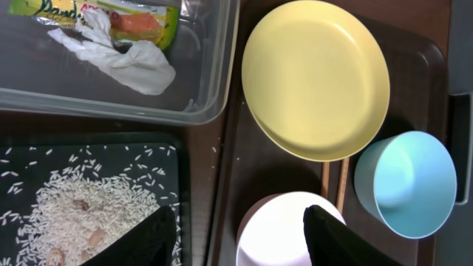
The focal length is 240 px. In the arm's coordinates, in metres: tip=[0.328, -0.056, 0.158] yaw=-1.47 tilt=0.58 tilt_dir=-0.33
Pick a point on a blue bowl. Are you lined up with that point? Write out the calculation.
Blue bowl: pixel (404, 172)
Going straight down, the gripper lands at: (195, 174)
Error right in the picture ~ 0.272 m
Error up in the picture ~ -0.001 m
Picture right, in the arm's axes = (cos(yaw), sin(yaw)) = (cos(-1.47), sin(-1.47)) = (0.101, -0.995)
Picture up, in the arm's axes = (-sin(yaw), cos(yaw)) = (0.995, 0.101)
Move = error right * picture right + error up * picture up = 0.272 * (0.101, -0.995) + (-0.001) * (0.995, 0.101) = (0.026, -0.271) m
New position = tip + move = (0.328, -0.056) + (0.026, -0.271) = (0.354, -0.327) m
Distance to move = sqrt(0.026**2 + (-0.271)**2) = 0.272 m
Lined up (within 0.02 m)? 0.272 >= 0.02, so no
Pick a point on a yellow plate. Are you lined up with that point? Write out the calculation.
Yellow plate: pixel (315, 77)
Going straight down, the gripper lands at: (195, 174)
Error right in the picture ~ 0.140 m
Error up in the picture ~ 0.114 m
Picture right, in the arm's axes = (cos(yaw), sin(yaw)) = (cos(-1.47), sin(-1.47)) = (0.101, -0.995)
Picture up, in the arm's axes = (-sin(yaw), cos(yaw)) = (0.995, 0.101)
Move = error right * picture right + error up * picture up = 0.140 * (0.101, -0.995) + 0.114 * (0.995, 0.101) = (0.128, -0.128) m
New position = tip + move = (0.328, -0.056) + (0.128, -0.128) = (0.456, -0.184) m
Distance to move = sqrt(0.128**2 + (-0.128)**2) = 0.181 m
Lined up (within 0.02 m)? 0.181 >= 0.02, so no
